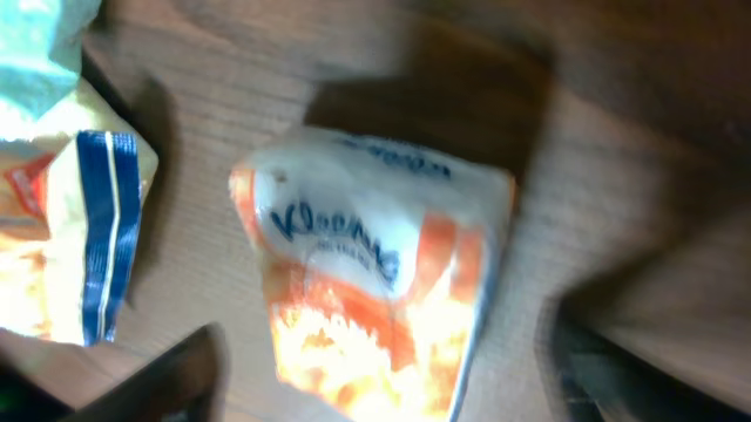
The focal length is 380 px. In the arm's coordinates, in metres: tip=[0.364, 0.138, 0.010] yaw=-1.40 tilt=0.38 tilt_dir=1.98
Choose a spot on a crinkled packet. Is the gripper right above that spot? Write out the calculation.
Crinkled packet: pixel (76, 174)
Spot straight below the gripper: (371, 349)
Gap right in the picture ≈ -0.081 m
Gap up in the picture ≈ 0.036 m
Picture right, in the arm's axes = (cos(yaw), sin(yaw)) = (cos(-1.40), sin(-1.40)) = (0.170, -0.985)
Picture up, in the arm's axes = (-sin(yaw), cos(yaw)) = (0.985, 0.170)
Move = gap right × picture right + gap up × picture up = -0.081 × (0.170, -0.985) + 0.036 × (0.985, 0.170) = (0.022, 0.086) m
New position = tip + move = (0.364, 0.138) + (0.022, 0.086) = (0.386, 0.224) m
Distance to move = √(0.022² + 0.086²) = 0.089 m
Lined up (within 0.02 m)? 0.089 ≥ 0.02, so no
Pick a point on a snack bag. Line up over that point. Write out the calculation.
Snack bag: pixel (373, 216)
Spot straight below the gripper: (371, 349)
Gap right in the picture ≈ 0.002 m
Gap up in the picture ≈ 0.041 m
Picture right, in the arm's axes = (cos(yaw), sin(yaw)) = (cos(-1.40), sin(-1.40)) = (0.170, -0.985)
Picture up, in the arm's axes = (-sin(yaw), cos(yaw)) = (0.985, 0.170)
Move = gap right × picture right + gap up × picture up = 0.002 × (0.170, -0.985) + 0.041 × (0.985, 0.170) = (0.041, 0.005) m
New position = tip + move = (0.364, 0.138) + (0.041, 0.005) = (0.405, 0.143) m
Distance to move = √(0.041² + 0.005²) = 0.041 m
Lined up already (within 0.02 m)? 0.041 ≥ 0.02, so no
